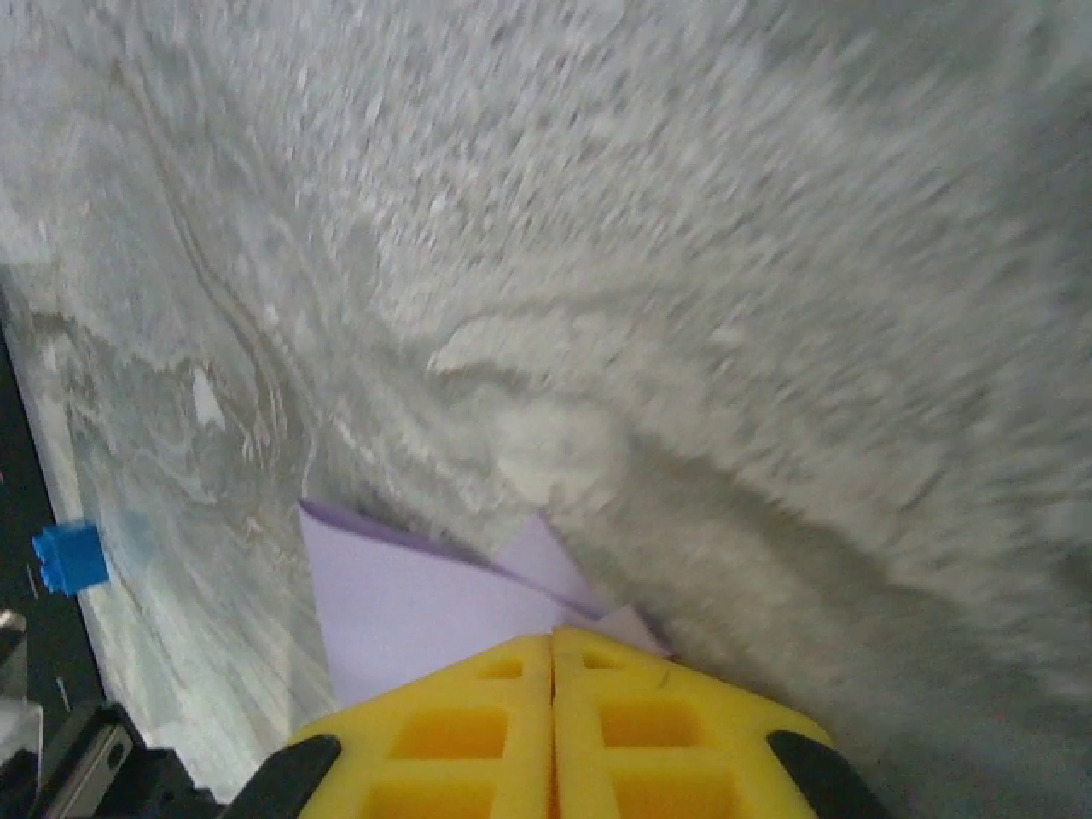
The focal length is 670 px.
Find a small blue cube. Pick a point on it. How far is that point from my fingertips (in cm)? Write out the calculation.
Where the fingertips would meet: pixel (555, 662), depth ≈ 9.3 cm
Small blue cube: pixel (65, 546), depth ≈ 34.2 cm
Forward = object depth − fingertip depth = 34.2 − 9.3 = 24.9 cm
Right of the fingertips ≈ -25.1 cm
Down from the fingertips ≈ 3.5 cm
Distance = √(forward² + right² + down²) = √(24.9² + (-25.1)² + 3.5²) = 35.5 cm
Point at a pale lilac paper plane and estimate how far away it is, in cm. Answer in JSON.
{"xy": [406, 609], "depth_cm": 11.0}
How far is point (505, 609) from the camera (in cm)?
9.5
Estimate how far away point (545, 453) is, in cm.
9.0
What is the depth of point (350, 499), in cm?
13.3
